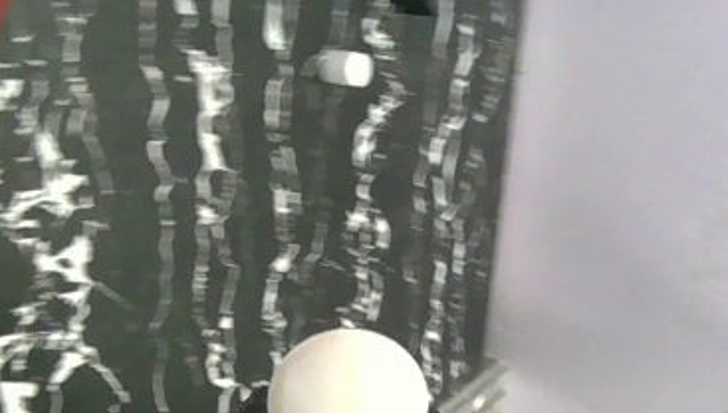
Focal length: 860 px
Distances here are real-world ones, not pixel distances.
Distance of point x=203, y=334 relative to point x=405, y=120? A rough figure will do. 23 centimetres
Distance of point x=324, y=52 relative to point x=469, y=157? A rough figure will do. 23 centimetres
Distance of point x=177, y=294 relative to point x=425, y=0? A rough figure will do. 26 centimetres
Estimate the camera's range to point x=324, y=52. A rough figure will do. 53 centimetres
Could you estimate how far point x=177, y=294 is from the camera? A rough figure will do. 45 centimetres
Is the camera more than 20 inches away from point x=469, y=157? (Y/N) Y
